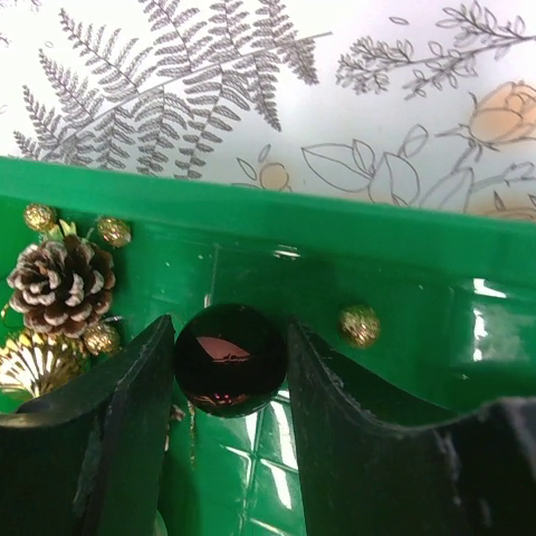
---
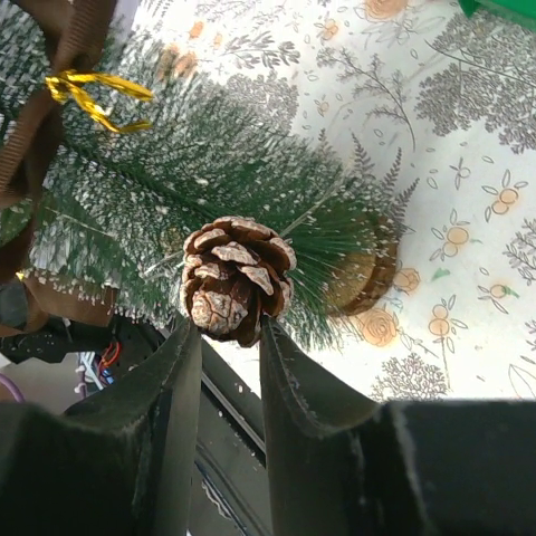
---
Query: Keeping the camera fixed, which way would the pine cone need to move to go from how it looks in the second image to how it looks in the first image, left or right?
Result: Left
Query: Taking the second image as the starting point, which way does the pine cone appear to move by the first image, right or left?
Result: Left
